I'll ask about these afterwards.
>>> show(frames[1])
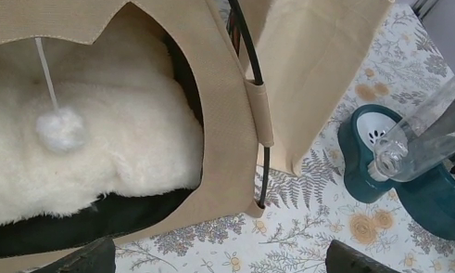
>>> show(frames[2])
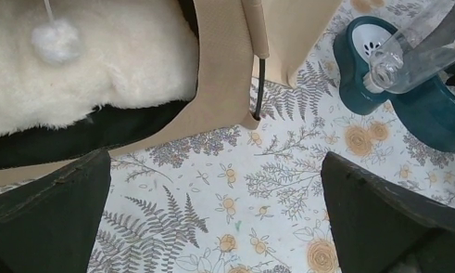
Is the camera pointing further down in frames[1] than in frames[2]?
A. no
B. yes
A
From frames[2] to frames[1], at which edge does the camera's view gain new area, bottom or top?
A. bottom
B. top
B
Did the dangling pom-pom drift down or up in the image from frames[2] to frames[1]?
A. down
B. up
A
